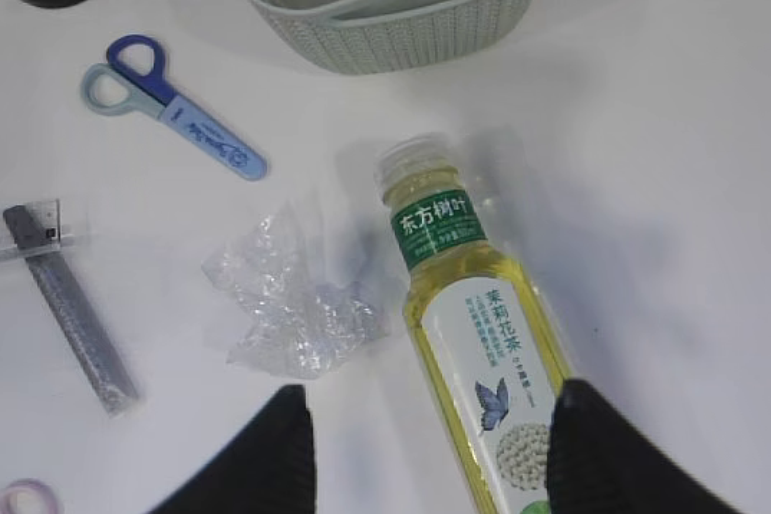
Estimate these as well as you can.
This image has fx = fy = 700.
Question: Pick whichever of the basket at pixel (362, 5) and the bottle at pixel (486, 345) is closer to the fingertips.
Answer: The bottle — that one's closer.

Question: Distance the end effector must still advance to draw even with the scissors at pixel (151, 95)?
Answer: 31.0 cm along the approach axis.

Question: What direction, left or right, puts the gripper in line with the scissors at pixel (151, 95)?
Answer: That's left.

